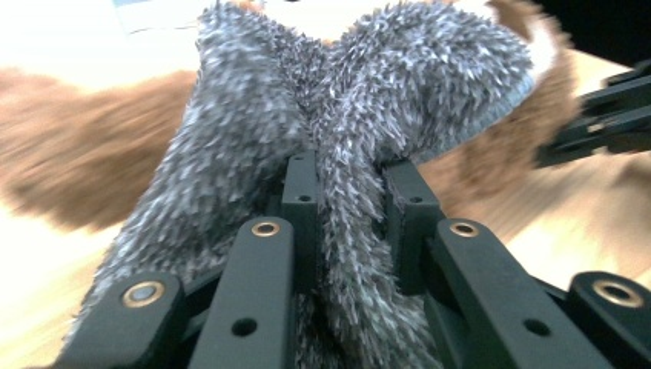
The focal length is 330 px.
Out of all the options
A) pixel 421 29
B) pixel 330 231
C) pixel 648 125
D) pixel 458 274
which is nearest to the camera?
pixel 458 274

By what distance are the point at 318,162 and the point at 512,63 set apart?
0.226 feet

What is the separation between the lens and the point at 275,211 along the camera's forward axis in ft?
0.31

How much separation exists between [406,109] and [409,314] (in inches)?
2.29

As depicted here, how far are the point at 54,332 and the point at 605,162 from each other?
38.3 cm

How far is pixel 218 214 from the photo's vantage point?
96 millimetres

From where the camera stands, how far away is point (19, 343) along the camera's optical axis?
168mm

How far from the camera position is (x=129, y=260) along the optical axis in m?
0.09

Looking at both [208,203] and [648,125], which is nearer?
[208,203]

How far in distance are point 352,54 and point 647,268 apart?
0.22 meters

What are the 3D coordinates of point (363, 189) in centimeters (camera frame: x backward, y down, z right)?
(-9.2, 0.2, 1.1)

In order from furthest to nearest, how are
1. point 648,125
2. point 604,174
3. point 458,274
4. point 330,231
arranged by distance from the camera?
point 604,174 > point 648,125 > point 330,231 > point 458,274

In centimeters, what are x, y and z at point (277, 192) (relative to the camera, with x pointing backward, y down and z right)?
(-10.4, 0.3, -1.5)

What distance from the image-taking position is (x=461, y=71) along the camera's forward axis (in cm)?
10.2

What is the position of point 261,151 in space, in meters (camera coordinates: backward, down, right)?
(-0.099, -0.010, -0.019)

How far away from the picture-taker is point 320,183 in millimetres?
96

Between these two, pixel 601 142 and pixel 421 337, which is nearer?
pixel 421 337

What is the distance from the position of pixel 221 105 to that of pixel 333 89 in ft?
0.13

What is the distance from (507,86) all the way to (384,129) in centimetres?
4.1

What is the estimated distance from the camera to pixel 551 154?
0.682 ft

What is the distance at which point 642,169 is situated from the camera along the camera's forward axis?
252 millimetres

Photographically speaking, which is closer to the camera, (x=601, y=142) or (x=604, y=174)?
(x=601, y=142)

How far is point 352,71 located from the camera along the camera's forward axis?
4.58 inches
